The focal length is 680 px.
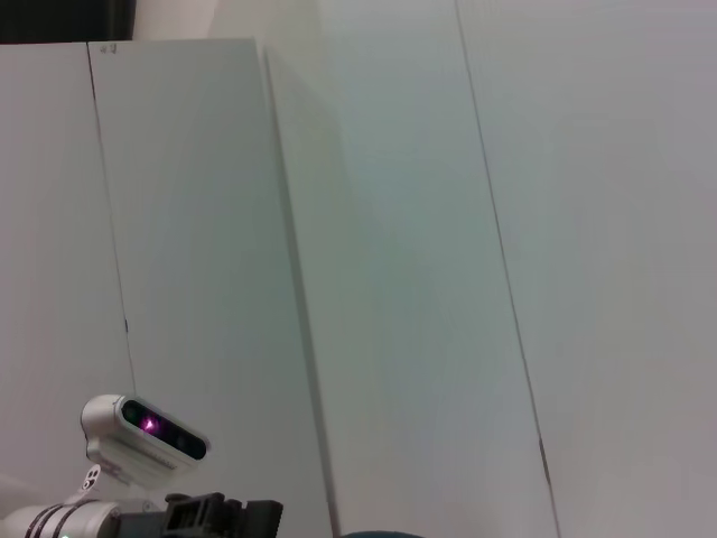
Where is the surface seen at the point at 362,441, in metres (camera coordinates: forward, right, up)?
(1.147, -0.006, -0.287)

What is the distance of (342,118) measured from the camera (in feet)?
3.474

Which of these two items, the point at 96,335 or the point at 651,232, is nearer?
the point at 651,232

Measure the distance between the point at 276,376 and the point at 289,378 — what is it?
2.7 centimetres

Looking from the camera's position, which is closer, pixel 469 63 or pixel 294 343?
pixel 469 63

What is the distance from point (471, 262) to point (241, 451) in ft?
2.455

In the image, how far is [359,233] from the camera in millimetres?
1056

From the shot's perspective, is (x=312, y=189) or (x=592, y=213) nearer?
(x=592, y=213)

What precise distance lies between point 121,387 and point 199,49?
668 millimetres

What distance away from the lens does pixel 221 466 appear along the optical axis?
1309mm

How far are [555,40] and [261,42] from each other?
93.2 centimetres

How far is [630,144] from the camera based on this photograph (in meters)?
0.534

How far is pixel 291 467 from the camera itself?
134.2 cm

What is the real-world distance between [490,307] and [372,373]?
0.370 m

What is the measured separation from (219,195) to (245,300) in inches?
8.43

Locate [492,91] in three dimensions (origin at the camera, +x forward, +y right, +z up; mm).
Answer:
(692, 128, 183)

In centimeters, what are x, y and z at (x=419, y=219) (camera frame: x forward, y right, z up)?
(87.1, 6.9, 6.7)

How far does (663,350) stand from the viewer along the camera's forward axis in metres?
0.531

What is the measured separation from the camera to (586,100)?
572 millimetres

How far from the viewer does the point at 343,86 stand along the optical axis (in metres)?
1.039

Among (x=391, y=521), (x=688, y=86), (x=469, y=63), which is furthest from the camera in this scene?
(x=391, y=521)

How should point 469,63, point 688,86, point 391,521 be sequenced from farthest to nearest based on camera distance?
point 391,521 → point 469,63 → point 688,86

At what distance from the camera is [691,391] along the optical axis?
1.676ft
